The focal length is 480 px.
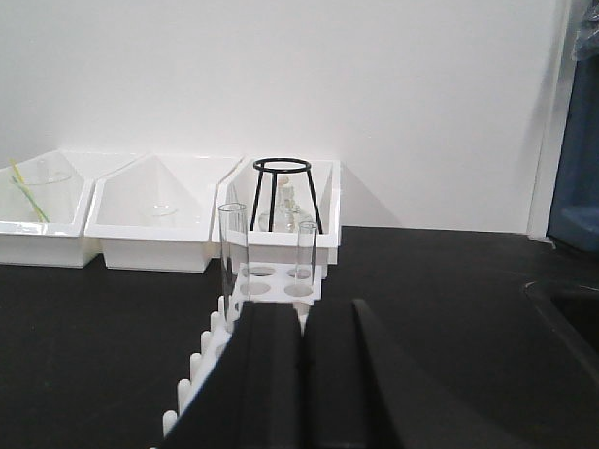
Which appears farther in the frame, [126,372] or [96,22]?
[96,22]

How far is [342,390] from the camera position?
0.083 meters

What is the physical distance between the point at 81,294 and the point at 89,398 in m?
0.196

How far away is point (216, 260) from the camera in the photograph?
65.5 cm

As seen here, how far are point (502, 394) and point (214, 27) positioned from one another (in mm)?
612

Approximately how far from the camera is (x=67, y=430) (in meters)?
0.363

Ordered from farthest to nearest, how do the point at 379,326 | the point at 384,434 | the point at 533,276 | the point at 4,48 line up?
the point at 4,48, the point at 533,276, the point at 379,326, the point at 384,434

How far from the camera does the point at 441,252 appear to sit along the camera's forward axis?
27.54 inches

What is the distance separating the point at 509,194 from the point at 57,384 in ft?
2.199

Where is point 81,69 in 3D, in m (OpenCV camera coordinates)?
(-0.342, -0.244, 0.751)

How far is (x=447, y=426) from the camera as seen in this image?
0.068 metres

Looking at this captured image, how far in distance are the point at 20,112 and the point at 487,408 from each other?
0.788 metres

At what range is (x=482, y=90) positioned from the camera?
0.721m

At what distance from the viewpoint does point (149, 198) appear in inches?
29.67

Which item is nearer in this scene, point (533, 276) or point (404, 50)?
point (533, 276)

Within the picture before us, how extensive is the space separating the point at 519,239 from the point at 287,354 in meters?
0.754

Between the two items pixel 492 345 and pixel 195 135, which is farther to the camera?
pixel 195 135

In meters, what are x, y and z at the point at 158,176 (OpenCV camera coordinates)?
(-0.229, -0.079, 0.783)

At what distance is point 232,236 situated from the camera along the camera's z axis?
0.299 metres

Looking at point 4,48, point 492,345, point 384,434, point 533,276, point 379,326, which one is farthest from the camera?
point 4,48

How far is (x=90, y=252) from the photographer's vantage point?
0.639 m

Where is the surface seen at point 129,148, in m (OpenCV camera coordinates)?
(-0.279, -0.125, 0.790)

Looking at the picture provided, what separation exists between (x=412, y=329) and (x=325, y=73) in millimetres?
414
